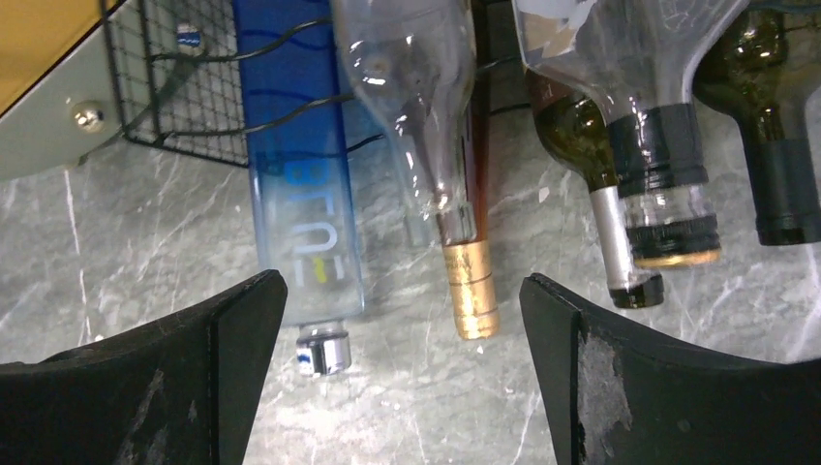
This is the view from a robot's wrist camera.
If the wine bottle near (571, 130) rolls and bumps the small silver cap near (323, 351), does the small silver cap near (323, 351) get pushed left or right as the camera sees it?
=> left
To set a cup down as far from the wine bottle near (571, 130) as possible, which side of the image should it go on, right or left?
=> left
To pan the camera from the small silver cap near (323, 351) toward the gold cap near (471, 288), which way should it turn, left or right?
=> right
